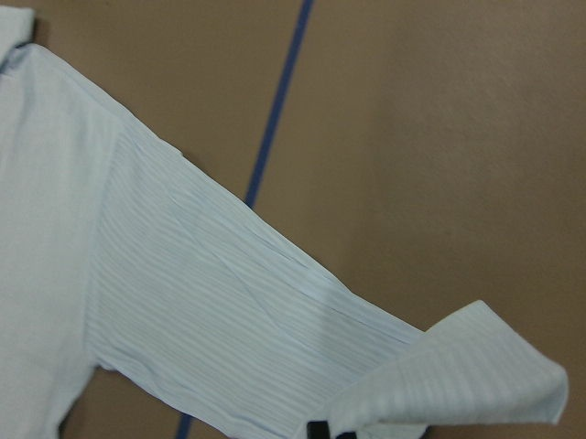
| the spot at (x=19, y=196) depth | 16.2 inches |
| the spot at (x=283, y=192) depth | 13.6 inches |
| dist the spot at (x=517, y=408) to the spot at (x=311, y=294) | 6.2 inches |
